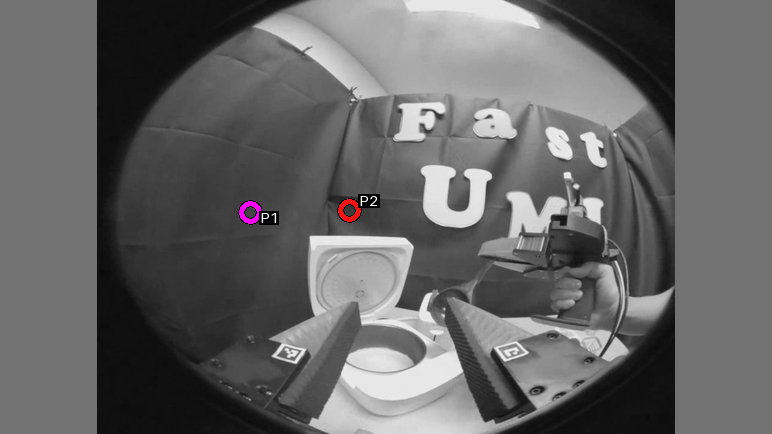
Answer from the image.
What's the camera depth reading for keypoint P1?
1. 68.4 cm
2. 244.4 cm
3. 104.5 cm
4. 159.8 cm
1. 68.4 cm
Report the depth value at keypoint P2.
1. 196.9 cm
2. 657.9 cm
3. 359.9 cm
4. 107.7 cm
4. 107.7 cm
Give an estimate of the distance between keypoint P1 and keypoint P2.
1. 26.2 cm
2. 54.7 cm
2. 54.7 cm
